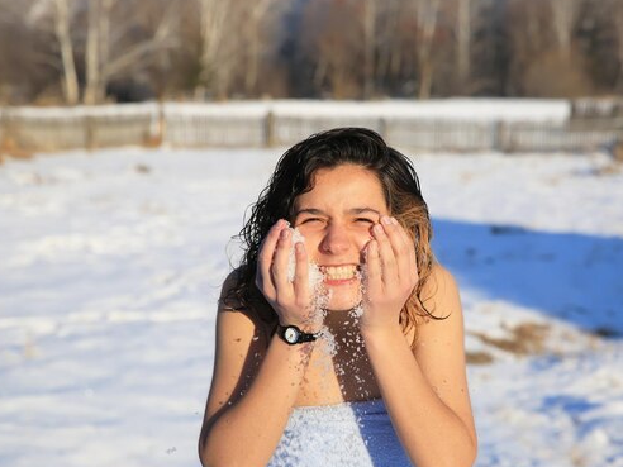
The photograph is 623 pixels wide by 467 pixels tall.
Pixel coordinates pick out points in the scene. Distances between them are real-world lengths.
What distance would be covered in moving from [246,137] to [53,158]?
609cm

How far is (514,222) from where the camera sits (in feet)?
34.1

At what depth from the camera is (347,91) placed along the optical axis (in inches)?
1466

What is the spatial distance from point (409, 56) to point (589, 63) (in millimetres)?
8631

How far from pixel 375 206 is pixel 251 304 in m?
0.28

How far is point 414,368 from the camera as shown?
1280 mm

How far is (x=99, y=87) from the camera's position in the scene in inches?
1170

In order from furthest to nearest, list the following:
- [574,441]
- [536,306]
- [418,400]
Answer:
[536,306]
[574,441]
[418,400]

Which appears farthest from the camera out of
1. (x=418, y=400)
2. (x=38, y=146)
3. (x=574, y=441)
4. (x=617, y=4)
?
(x=617, y=4)

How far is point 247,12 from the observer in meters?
34.7

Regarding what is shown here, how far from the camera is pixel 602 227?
390 inches

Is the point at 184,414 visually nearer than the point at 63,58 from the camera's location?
Yes

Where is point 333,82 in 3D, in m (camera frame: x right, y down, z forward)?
(1.04, -7.03, 37.94)

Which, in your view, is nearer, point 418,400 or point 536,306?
point 418,400

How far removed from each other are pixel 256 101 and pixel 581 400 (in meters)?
27.1

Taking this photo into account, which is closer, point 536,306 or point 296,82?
point 536,306

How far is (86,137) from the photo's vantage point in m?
20.1

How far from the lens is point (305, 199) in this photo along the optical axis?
1385 millimetres

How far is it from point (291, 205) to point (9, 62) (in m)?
30.9

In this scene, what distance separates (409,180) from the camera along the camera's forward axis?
4.78 feet

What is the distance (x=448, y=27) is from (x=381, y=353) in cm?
4098

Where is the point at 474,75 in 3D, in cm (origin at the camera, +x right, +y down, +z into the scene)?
(804, -782, 3994)

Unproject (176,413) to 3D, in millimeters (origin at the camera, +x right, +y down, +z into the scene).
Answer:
(-773, 1032, 4697)
